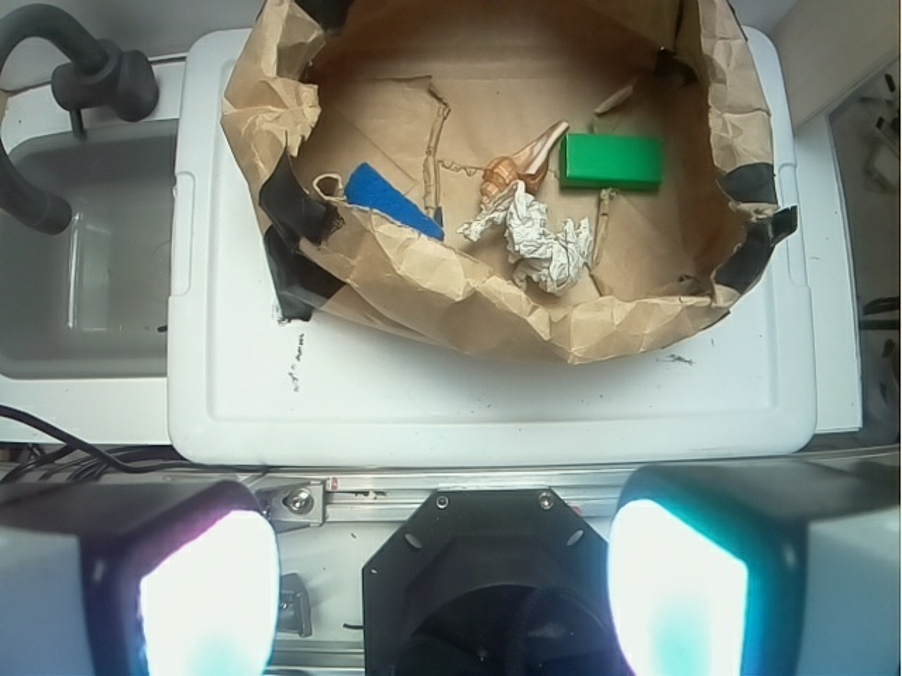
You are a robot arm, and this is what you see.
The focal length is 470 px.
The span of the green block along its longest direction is 6.5 cm.
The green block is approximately 3.3 cm in width.
